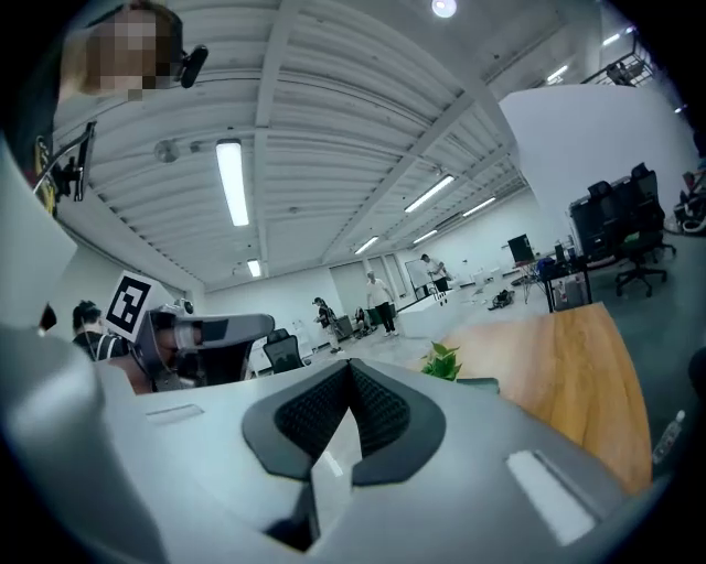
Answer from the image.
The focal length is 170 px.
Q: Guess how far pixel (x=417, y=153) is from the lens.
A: 1.86 m
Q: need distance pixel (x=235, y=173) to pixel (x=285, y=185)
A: 0.92 m
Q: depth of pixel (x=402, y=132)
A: 1.61 m
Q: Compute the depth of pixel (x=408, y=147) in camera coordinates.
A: 1.89 m
